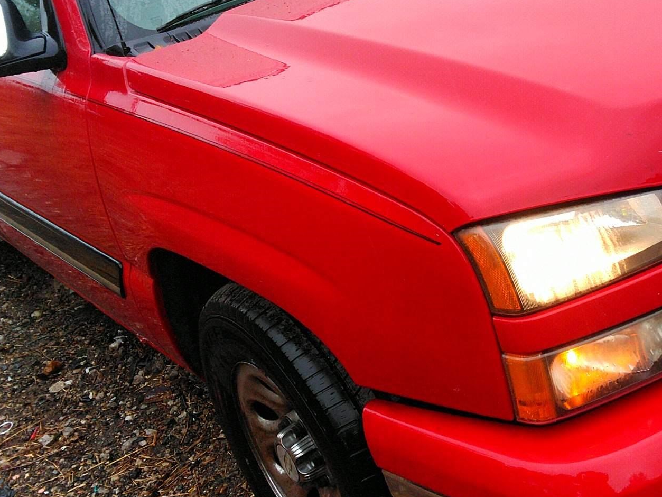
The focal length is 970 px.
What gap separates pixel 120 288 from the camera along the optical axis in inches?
108

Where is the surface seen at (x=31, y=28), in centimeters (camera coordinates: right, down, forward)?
(-81, -61, 278)

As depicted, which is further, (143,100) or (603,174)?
(143,100)

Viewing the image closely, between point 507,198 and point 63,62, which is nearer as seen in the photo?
point 507,198

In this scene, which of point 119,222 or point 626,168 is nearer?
point 626,168

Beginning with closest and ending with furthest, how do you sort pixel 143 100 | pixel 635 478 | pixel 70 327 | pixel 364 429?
pixel 635 478 < pixel 364 429 < pixel 143 100 < pixel 70 327

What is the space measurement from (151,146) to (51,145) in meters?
0.65

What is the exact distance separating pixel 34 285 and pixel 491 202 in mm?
3748

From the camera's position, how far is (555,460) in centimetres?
148

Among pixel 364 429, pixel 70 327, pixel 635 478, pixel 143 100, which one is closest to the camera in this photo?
pixel 635 478

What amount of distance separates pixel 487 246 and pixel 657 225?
0.90ft

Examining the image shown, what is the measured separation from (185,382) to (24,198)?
34.7 inches

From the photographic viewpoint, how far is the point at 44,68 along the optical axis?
2.56 metres

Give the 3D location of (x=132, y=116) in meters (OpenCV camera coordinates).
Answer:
(-0.44, -0.30, 2.28)

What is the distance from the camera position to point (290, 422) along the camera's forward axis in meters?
2.24

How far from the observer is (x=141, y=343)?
4007mm

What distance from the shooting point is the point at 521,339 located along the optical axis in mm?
1483

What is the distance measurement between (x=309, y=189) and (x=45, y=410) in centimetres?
231

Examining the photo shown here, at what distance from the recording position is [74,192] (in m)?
2.75

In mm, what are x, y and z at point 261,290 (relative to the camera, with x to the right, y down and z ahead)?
(-134, 80, 1988)

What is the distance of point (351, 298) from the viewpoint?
68.1 inches

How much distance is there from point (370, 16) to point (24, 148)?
52.7 inches

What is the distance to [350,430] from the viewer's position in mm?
1875
